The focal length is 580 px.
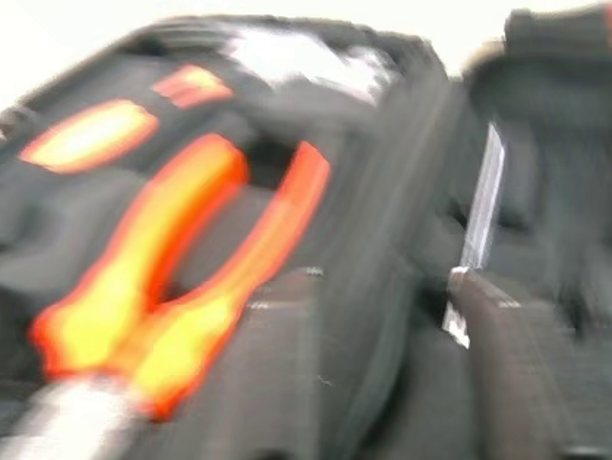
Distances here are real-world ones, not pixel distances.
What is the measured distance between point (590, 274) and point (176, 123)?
0.411 ft

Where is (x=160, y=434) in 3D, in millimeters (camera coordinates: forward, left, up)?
(106, 27, -38)

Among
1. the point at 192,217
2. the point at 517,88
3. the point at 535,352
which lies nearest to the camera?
the point at 535,352

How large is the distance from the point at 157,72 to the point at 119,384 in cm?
13.6

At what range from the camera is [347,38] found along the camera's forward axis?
0.22 metres

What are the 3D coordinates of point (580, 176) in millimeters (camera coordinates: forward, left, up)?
(161, -78, 15)

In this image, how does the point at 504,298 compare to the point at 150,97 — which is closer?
the point at 504,298

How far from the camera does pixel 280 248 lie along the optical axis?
0.14m

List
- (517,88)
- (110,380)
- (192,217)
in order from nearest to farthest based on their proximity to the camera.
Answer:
(110,380)
(192,217)
(517,88)

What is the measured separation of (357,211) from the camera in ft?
0.47

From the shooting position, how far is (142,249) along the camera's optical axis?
0.456ft

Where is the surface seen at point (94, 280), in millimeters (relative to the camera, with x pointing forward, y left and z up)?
(135, 48, -12)

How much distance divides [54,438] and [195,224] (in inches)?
2.52

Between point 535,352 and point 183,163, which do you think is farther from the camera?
point 183,163

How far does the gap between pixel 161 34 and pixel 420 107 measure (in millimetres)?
117

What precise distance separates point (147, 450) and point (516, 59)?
0.560 feet

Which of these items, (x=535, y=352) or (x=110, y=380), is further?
(x=110, y=380)

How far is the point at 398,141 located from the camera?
0.533 ft

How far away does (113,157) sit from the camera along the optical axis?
0.561ft

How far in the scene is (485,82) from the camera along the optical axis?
7.64 inches

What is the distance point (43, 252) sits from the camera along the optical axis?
0.14 meters

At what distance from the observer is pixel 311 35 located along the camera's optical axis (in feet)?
0.74

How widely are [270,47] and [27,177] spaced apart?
100 millimetres
